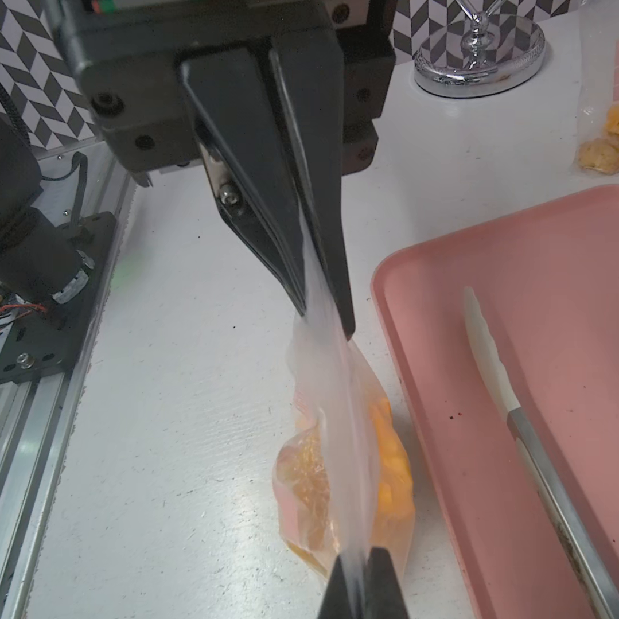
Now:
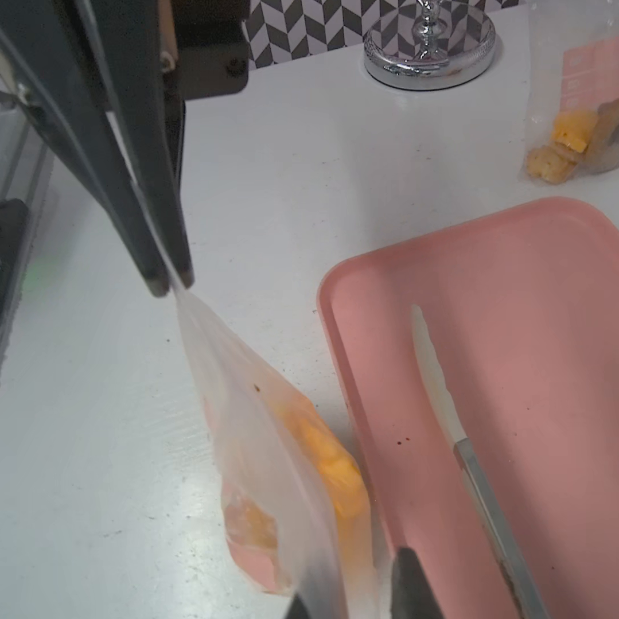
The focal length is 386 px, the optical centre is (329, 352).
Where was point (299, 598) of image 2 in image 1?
on the gripper
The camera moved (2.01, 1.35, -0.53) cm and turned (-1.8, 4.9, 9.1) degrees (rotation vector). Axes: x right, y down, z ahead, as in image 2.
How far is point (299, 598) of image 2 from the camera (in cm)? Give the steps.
In image 1: it moves with the camera, so can't triangulate
Estimated depth ≈ 7.7 cm
